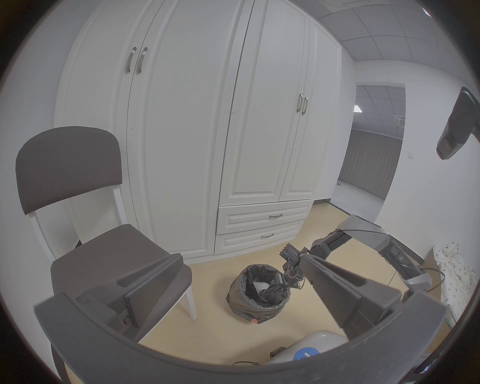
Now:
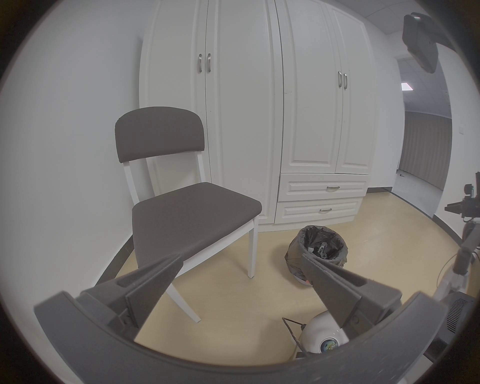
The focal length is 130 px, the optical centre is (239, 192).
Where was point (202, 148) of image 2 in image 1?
[120, 182]
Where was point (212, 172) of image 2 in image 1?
[135, 207]
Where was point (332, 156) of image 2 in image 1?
[277, 186]
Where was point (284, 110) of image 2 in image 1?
[228, 134]
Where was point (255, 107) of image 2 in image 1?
[191, 128]
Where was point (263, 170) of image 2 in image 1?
[198, 204]
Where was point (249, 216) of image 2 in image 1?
[175, 295]
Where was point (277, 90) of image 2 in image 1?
[223, 108]
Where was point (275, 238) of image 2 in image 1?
[216, 269]
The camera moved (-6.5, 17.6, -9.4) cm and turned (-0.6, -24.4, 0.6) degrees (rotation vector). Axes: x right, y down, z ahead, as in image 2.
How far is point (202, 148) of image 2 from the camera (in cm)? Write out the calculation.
Match in image 1: (120, 182)
Lens distortion: too large to triangulate
Depth by eye ≈ 61.0 cm
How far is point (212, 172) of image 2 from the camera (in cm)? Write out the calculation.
Match in image 1: (135, 207)
Lens distortion: too large to triangulate
Depth by eye ≈ 72.0 cm
